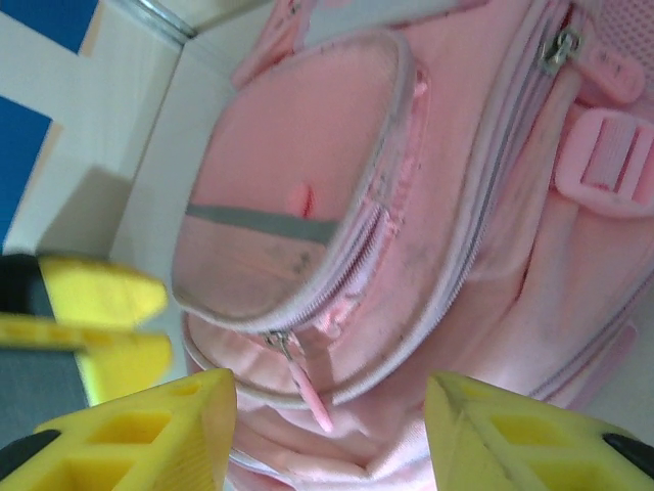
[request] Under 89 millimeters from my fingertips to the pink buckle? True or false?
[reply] false
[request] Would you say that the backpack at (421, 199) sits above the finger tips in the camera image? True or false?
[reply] True.
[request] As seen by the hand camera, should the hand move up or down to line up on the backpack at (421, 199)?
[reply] Up, as the camera sees it.
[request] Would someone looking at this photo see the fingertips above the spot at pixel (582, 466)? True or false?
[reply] True.
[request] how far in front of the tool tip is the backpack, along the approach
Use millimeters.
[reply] About 72 millimeters, forward only.
